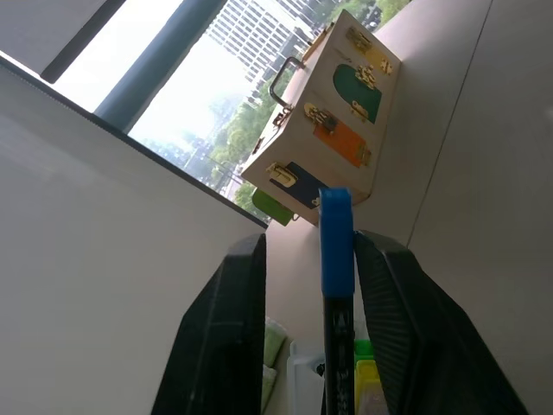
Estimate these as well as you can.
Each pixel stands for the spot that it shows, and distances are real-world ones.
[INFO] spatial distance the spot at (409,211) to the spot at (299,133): 14.8 cm
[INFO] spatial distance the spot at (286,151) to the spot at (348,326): 30.7 cm
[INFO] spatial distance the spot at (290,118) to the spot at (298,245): 16.0 cm
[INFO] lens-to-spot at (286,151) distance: 39.8 cm
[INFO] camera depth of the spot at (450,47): 39.3 cm
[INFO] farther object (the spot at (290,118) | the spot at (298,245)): The spot at (298,245)
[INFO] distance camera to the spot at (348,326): 10.9 cm
